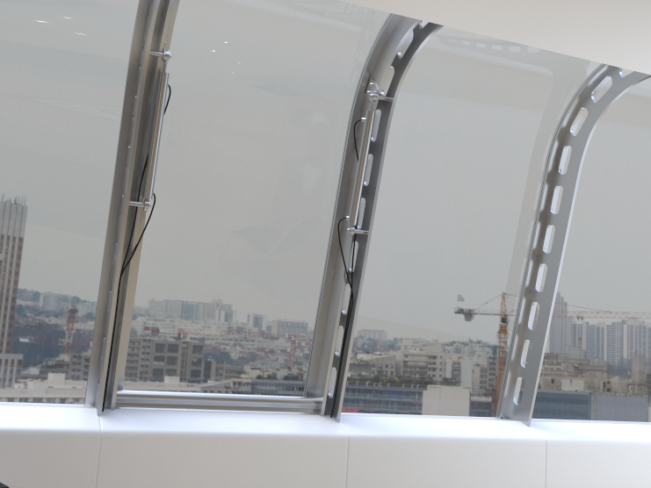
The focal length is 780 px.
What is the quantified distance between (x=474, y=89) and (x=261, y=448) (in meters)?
2.79

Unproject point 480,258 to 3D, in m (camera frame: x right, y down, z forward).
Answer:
(1.14, 0.11, 5.74)

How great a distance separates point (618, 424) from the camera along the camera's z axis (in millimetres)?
6164

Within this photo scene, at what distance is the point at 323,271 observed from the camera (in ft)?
17.6

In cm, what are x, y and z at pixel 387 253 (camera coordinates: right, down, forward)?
(44, 7, 549)

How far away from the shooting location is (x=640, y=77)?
503 centimetres

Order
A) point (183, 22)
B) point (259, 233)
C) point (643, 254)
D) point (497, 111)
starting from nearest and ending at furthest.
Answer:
point (183, 22) < point (259, 233) < point (497, 111) < point (643, 254)

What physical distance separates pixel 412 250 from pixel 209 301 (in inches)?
58.3

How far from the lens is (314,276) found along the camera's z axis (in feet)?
17.5

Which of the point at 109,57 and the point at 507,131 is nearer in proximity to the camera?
the point at 109,57

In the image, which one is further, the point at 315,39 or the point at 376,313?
the point at 376,313

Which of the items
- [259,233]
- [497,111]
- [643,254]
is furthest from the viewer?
[643,254]

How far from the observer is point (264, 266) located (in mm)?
5209

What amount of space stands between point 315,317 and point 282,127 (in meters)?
1.32

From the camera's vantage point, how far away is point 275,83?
4.99 m

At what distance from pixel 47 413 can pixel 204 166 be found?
1.76 metres

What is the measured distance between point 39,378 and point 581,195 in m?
4.06

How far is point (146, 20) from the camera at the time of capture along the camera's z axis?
4545 millimetres

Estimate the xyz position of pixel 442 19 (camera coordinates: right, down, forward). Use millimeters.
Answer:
(610, -1171, 4052)

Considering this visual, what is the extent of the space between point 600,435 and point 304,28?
369cm

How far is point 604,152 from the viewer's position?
592 cm

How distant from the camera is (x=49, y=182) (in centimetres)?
468

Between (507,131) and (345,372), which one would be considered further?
(507,131)
